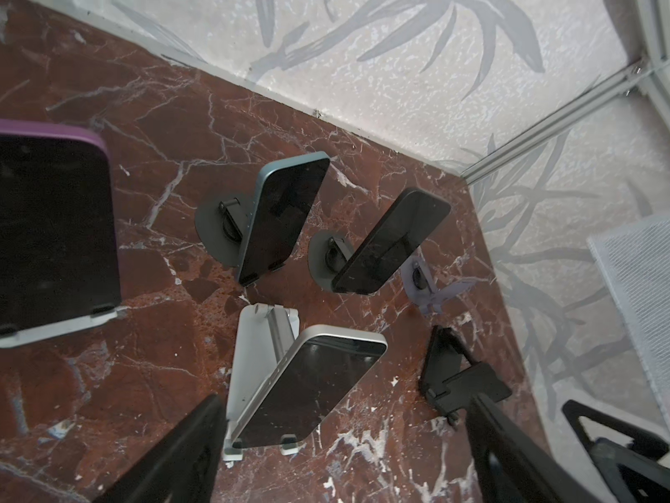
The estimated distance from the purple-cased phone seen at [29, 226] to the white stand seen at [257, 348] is 18.8 centimeters.
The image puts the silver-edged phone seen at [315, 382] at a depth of 20.7 centimeters.
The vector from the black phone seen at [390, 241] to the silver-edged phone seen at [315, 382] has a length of 15.5 centimeters.
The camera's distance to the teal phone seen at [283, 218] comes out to 25.9 centimeters.
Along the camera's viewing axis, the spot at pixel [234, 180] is 34.2 centimeters out.
